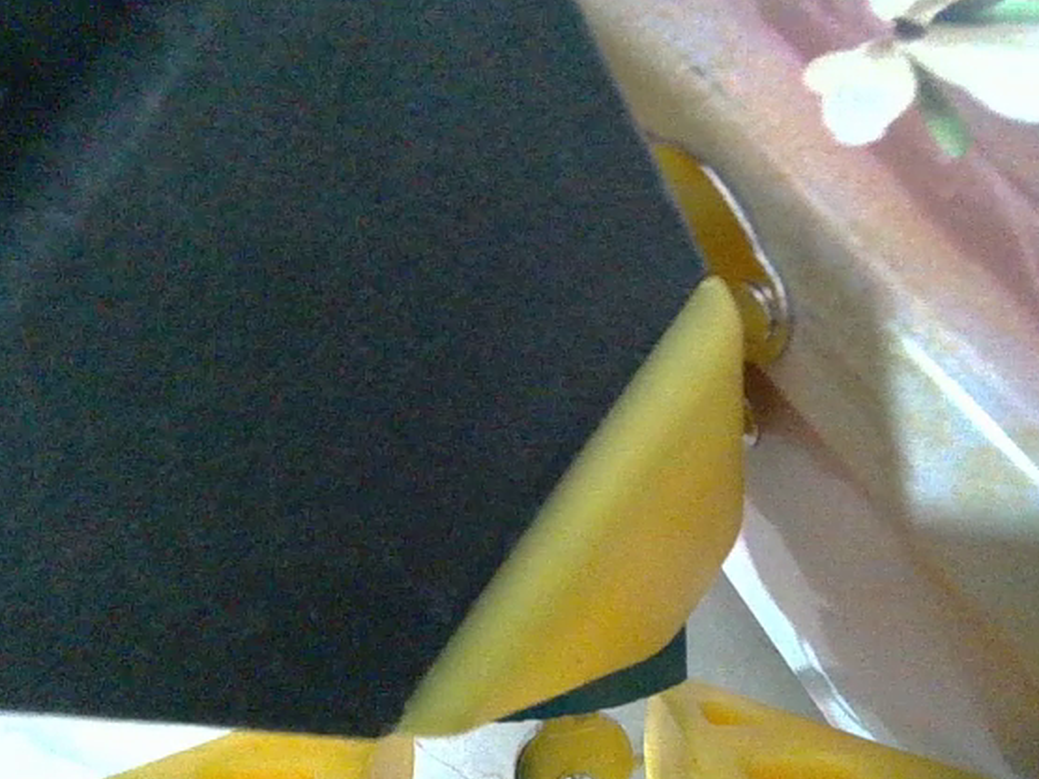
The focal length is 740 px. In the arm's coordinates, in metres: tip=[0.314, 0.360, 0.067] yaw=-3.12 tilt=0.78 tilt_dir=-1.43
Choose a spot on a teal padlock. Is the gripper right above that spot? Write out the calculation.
Teal padlock: at (633, 686)
Going straight down, the gripper lands at: (527, 720)
Offset right in the image ≈ 0.013 m
Offset up in the image ≈ 0.004 m
Image right, in the arm's axes = (cos(yaw), sin(yaw)) = (cos(-3.12), sin(-3.12)) = (-1.000, -0.022)
Image up, in the arm's axes = (-sin(yaw), cos(yaw)) = (0.022, -1.000)
Move = offset right × image right + offset up × image up = 0.013 × (-1.000, -0.022) + 0.004 × (0.022, -1.000) = (-0.013, -0.004) m
New position = tip + move = (0.314, 0.360) + (-0.013, -0.004) = (0.301, 0.356) m
Distance to move = √((-0.013)² + (-0.004)²) = 0.014 m
Lined up (within 0.02 m)? 0.014 < 0.02, so yes
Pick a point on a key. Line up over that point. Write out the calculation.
Key: at (575, 761)
Going straight down, the gripper lands at: (527, 720)
Offset right in the image ≈ 0.006 m
Offset up in the image ≈ -0.005 m
Image right, in the arm's axes = (cos(yaw), sin(yaw)) = (cos(-3.12), sin(-3.12)) = (-1.000, -0.022)
Image up, in the arm's axes = (-sin(yaw), cos(yaw)) = (0.022, -1.000)
Move = offset right × image right + offset up × image up = 0.006 × (-1.000, -0.022) + (-0.005) × (0.022, -1.000) = (-0.006, 0.005) m
New position = tip + move = (0.314, 0.360) + (-0.006, 0.005) = (0.308, 0.365) m
Distance to move = √((-0.006)² + 0.005²) = 0.008 m
Lined up already (within 0.02 m)? 0.008 < 0.02, so yes
